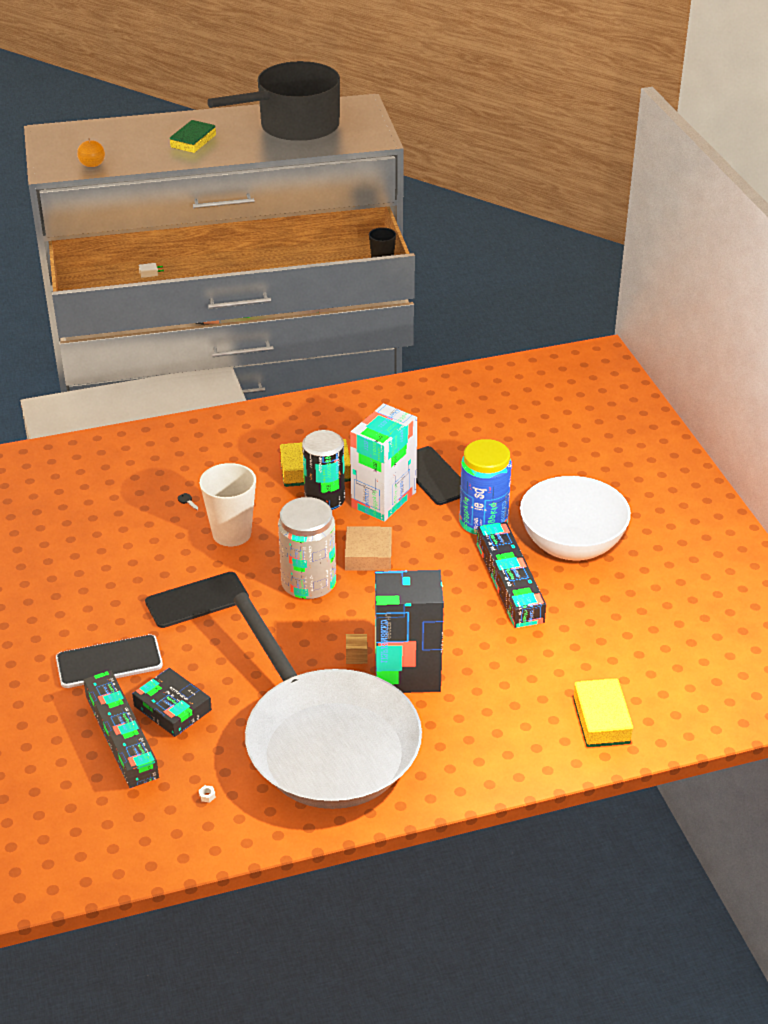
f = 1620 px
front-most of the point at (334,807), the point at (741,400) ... point at (334,807)
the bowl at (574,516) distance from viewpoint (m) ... 2.6
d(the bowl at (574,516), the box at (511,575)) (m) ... 0.2
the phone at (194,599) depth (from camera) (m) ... 2.5
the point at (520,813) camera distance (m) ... 2.2
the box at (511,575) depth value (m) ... 2.5
